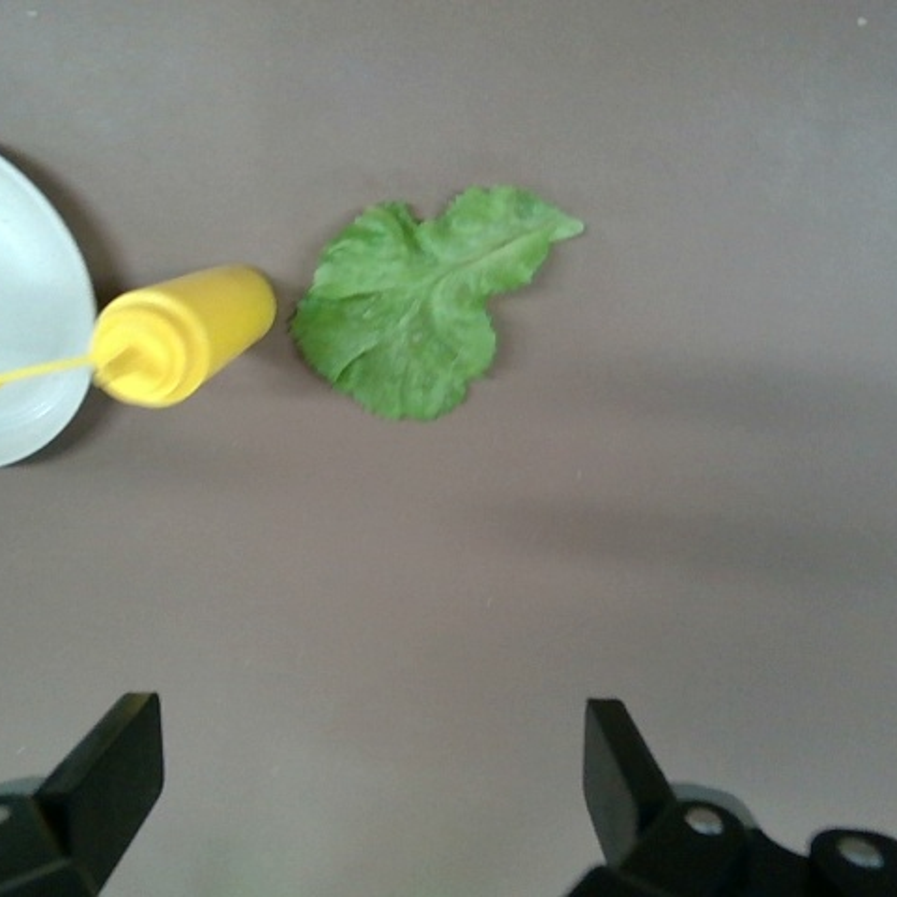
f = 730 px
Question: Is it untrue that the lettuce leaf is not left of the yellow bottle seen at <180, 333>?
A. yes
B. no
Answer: B.

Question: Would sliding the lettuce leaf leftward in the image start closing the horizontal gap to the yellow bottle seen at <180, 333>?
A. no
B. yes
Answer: B.

